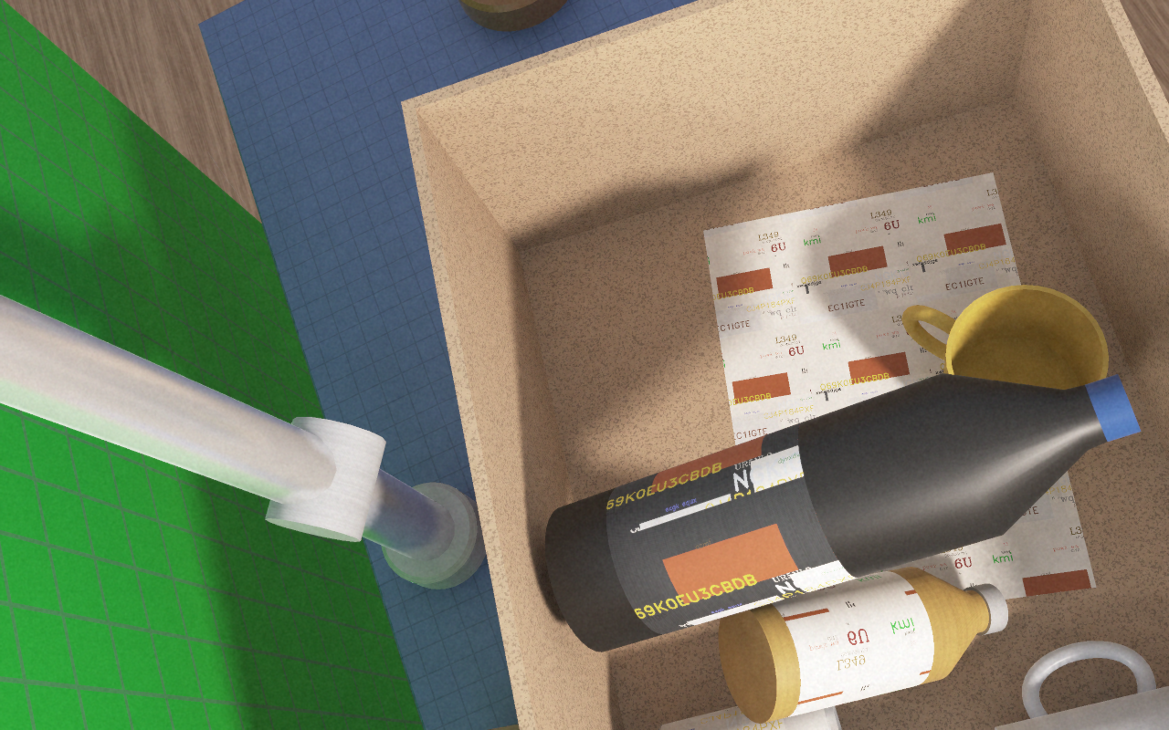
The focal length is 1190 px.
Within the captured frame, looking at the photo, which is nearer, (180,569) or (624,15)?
(180,569)

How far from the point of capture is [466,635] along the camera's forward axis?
84.0 cm

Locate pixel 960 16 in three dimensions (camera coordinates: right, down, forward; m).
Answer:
(0.239, -0.222, 0.759)

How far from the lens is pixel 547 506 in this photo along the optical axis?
75.9cm

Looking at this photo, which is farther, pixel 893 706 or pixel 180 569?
pixel 180 569

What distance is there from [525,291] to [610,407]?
11.3 centimetres

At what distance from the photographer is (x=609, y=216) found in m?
0.902

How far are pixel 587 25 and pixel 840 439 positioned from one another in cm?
50.4

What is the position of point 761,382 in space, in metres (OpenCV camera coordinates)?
(0.125, 0.013, 0.843)

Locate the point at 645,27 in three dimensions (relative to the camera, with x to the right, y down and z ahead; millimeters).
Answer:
(36, -199, 703)

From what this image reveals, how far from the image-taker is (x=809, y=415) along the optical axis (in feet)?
2.713

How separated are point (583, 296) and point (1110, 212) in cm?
36.6

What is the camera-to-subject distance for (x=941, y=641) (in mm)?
688

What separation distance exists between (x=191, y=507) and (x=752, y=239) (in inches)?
18.47

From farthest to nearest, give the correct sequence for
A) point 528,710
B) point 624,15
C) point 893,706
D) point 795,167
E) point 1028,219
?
1. point 624,15
2. point 795,167
3. point 1028,219
4. point 893,706
5. point 528,710

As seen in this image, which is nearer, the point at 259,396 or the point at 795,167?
the point at 795,167

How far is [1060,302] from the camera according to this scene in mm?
726

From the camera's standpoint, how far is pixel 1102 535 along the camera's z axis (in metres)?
0.757

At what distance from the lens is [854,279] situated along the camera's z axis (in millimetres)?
850

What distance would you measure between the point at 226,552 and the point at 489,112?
16.47 inches

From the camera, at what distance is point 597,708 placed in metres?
0.732

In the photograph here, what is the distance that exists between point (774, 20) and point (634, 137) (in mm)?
130

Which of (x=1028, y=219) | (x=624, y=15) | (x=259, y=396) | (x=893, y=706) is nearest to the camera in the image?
(x=893, y=706)
